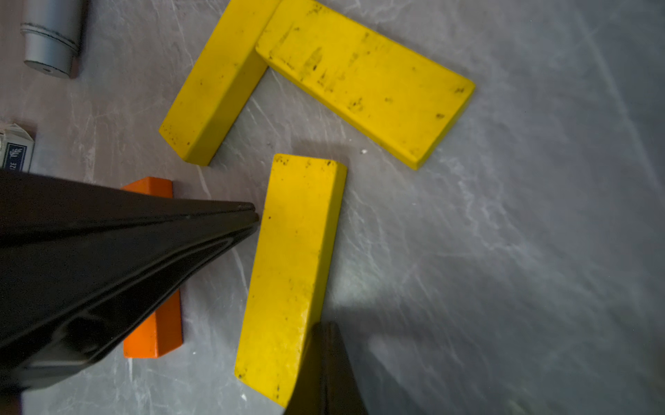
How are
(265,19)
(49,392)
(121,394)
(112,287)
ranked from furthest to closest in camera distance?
(49,392) → (121,394) → (265,19) → (112,287)

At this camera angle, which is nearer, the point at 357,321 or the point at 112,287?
the point at 112,287

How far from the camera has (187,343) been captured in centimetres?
12.8

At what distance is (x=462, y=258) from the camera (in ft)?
0.274

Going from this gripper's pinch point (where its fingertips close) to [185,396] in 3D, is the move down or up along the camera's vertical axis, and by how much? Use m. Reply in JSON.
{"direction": "down", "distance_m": 0.047}

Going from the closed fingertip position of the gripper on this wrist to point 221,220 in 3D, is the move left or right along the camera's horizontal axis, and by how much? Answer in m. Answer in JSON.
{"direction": "left", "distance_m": 0.043}

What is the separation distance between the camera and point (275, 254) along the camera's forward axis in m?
0.096

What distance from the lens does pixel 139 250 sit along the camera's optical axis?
0.070 m

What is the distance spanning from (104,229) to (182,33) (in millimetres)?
144

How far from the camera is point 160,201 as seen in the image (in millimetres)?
82

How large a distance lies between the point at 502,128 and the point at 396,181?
4.0cm

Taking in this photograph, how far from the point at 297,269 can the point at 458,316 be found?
0.060 metres

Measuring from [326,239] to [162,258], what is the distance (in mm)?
55

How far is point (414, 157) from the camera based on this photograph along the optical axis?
7.9 cm

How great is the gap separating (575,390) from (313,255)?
3.48 inches

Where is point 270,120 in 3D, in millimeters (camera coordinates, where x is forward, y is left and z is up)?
(120, 28, 39)

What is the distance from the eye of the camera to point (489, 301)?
79 millimetres

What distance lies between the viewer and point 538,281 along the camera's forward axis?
7.5cm

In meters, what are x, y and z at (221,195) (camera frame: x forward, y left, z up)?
(0.128, 0.057, 0.004)

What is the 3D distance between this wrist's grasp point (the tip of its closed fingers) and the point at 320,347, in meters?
0.017

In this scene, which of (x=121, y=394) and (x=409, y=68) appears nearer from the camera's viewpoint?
(x=409, y=68)

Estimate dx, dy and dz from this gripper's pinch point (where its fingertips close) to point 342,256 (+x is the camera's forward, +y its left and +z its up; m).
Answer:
(0.004, -0.007, 0.029)

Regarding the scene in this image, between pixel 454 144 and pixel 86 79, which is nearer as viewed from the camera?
pixel 454 144

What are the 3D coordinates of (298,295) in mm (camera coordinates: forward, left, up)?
(91, 11, -34)

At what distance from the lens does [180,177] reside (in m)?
0.142

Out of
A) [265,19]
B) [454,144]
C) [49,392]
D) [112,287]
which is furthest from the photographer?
[49,392]

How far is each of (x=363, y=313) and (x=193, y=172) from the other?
11.9 cm
